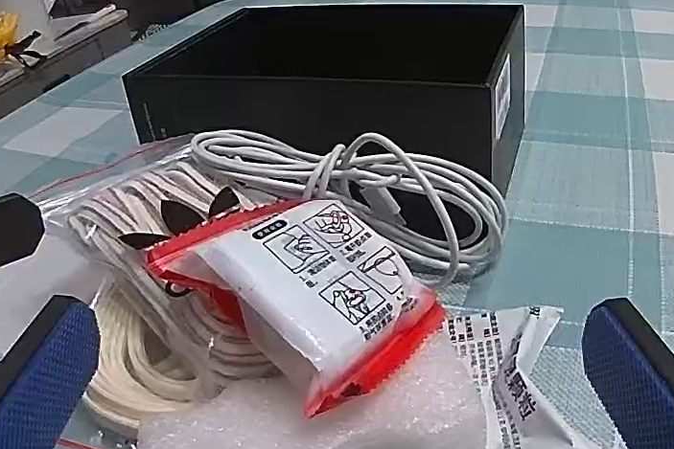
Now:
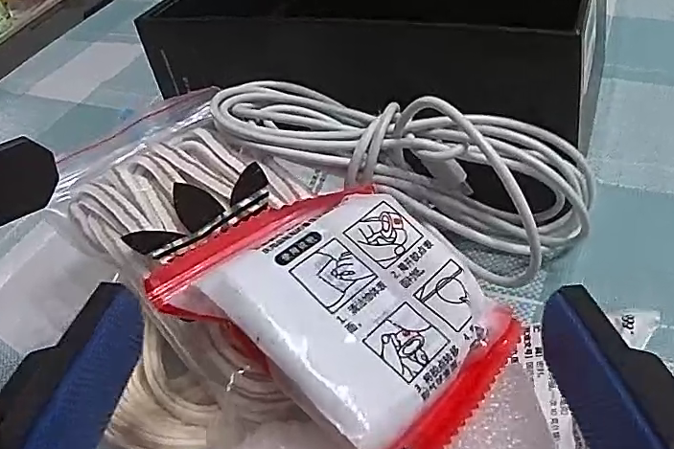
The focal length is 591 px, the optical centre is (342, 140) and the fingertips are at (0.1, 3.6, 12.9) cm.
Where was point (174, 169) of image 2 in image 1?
[161, 191]
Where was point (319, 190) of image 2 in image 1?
[282, 203]
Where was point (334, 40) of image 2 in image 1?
[293, 94]
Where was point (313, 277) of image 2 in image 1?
[281, 248]
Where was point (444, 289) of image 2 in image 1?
[381, 265]
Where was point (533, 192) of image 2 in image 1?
[457, 217]
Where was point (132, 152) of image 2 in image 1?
[123, 178]
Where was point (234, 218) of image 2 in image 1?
[213, 221]
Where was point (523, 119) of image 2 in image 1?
[449, 159]
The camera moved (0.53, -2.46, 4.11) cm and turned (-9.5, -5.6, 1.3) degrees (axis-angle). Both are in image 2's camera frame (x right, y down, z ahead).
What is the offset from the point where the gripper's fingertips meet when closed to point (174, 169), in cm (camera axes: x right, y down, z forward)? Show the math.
Same point in image 1: (161, 191)
Lens distortion: small
Corrected for the turn = (161, 191) rotated by (9.5, 5.6, -1.3) degrees = (223, 96)
Parallax in y = 96 − 169 = -73 px
Pixels from centre = 96 − 140 = -44 px
Depth = (focal length × move down − pixels from centre × move ahead) / parallax = (591 × (-2.46) − (-44) × 4.11) / (-73) = (-1453.86 − (-180.84)) / (-73) = -1273.02 / (-73) = 17.4 cm
Right of the camera ≈ -5.1 cm
Down from the camera ≈ 0.9 cm
Offset = (right, down, depth) − fingertips = (-5.1, 0.9, 17.4) − (0.1, 3.6, 12.9) = (-5.2, -2.7, 4.5) cm
Between the fingers? no
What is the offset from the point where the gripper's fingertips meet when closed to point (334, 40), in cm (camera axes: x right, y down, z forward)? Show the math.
Same point in image 1: (293, 94)
Lens distortion: small
Corrected for the turn = (293, 94) rotated by (9.5, 5.6, -1.3) degrees = (348, -6)
Parallax in y = -6 − 40 = -46 px
Pixels from centre = -6 − 140 = -146 px
Depth = (focal length × move down − pixels from centre × move ahead) / parallax = (591 × (-2.46) − (-146) × 4.11) / (-46) = (-1453.86 − (-600.06)) / (-46) = -853.8 / (-46) = 18.6 cm
Right of the camera = (x − centre x) × depth / focal length = (334 − 342) × 18.6 / 591 = -0.3 cm
Down from the camera = (y − centre y) × depth / focal length = (40 − 140) × 18.6 / 591 = -3.1 cm
Offset = (right, down, depth) − fingertips = (-0.3, -3.1, 18.6) − (0.1, 3.6, 12.9) = (-0.4, -6.7, 5.7) cm
Between the fingers? no
